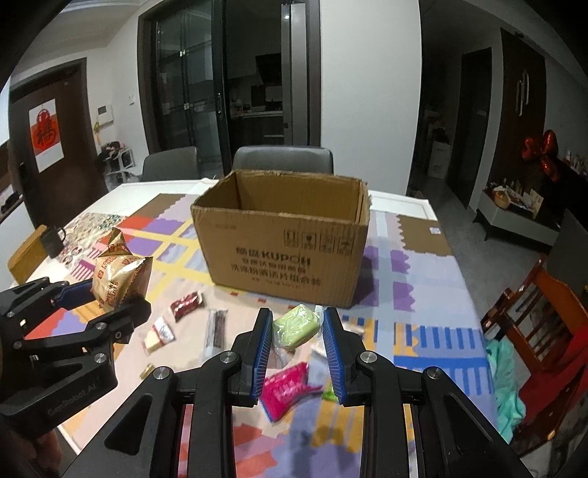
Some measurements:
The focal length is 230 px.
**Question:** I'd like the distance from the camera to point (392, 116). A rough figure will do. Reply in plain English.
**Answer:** The distance from the camera to point (392, 116) is 4 ft.

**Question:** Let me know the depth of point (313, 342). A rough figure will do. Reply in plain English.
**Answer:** Looking through the camera, point (313, 342) is about 1 ft away.

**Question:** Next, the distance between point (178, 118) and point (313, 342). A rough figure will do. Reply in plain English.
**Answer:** The direct distance between point (178, 118) and point (313, 342) works out to 7 ft.

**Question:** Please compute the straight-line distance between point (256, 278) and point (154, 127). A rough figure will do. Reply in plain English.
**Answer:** Point (256, 278) and point (154, 127) are 7 ft apart.

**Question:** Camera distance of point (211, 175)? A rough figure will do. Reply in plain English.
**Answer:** In camera coordinates, point (211, 175) has a depth of 6 ft.

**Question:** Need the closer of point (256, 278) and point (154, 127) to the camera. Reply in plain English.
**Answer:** In the depth comparison of point (256, 278) and point (154, 127), the closer one is point (256, 278).

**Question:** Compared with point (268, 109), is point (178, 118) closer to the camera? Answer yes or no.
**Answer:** yes

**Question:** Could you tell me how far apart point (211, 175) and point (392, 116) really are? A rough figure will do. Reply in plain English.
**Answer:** Going straight from point (211, 175) to point (392, 116) covers 5 ft.

